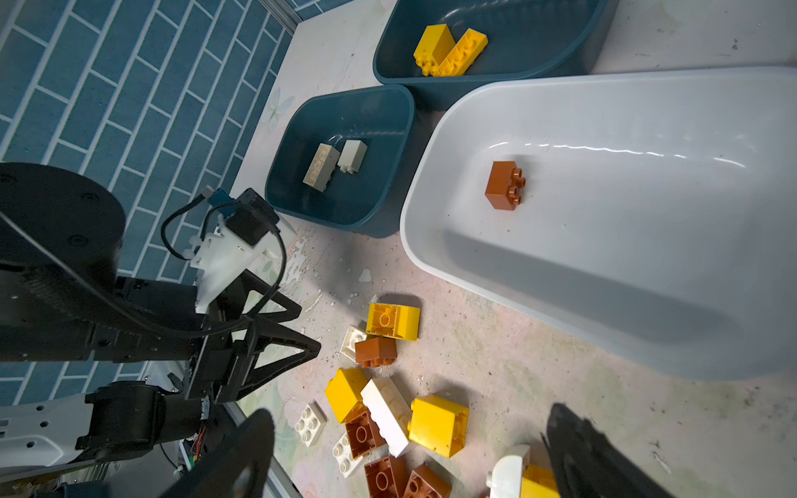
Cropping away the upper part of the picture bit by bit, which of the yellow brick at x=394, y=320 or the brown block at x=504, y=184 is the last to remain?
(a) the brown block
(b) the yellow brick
b
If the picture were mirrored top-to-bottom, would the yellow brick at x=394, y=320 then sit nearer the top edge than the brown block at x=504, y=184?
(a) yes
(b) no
a
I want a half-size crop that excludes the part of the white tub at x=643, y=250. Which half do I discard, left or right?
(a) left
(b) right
b
